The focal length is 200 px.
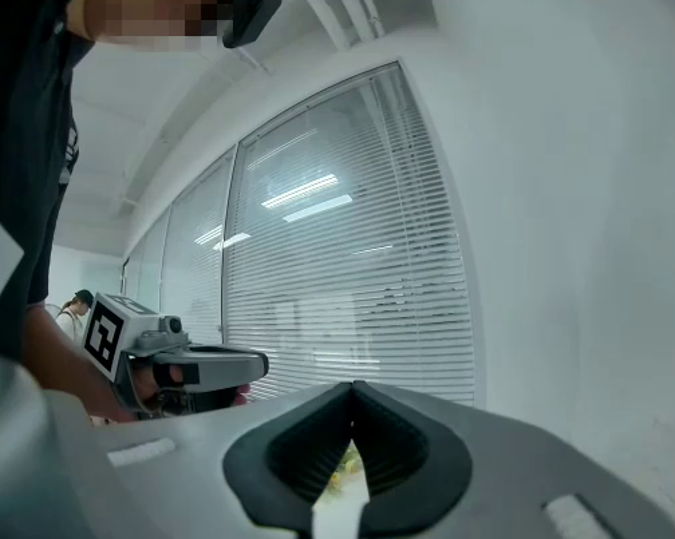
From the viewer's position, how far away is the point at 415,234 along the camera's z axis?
2.057 ft

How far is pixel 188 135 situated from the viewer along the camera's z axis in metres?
2.267

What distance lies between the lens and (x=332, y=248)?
771 millimetres

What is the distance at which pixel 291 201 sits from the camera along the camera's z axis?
0.933 m

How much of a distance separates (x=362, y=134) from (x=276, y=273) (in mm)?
735

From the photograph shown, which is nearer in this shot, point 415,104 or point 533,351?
point 533,351

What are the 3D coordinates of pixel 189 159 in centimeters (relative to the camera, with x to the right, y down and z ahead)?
(-170.4, -126.7, 191.6)

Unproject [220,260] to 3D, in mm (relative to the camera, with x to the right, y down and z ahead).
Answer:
(-699, -61, 1130)

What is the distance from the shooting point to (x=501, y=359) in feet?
1.368

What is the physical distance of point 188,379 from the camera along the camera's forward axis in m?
0.137

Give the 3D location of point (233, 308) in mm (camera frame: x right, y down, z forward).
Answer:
(-554, 202, 1012)

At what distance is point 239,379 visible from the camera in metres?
0.158

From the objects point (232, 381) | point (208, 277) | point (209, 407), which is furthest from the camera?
point (208, 277)

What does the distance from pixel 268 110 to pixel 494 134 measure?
1.468 metres

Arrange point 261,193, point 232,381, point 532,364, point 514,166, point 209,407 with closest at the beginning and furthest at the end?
point 232,381
point 209,407
point 532,364
point 514,166
point 261,193

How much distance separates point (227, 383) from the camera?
15.2 centimetres

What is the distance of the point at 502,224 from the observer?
480 mm

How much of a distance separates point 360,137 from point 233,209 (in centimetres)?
85.2

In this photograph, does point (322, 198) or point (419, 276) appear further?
point (322, 198)

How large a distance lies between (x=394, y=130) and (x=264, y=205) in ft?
2.379

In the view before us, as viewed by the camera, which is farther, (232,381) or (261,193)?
(261,193)

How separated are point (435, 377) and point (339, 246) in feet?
1.815

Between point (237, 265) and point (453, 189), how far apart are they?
1.058m
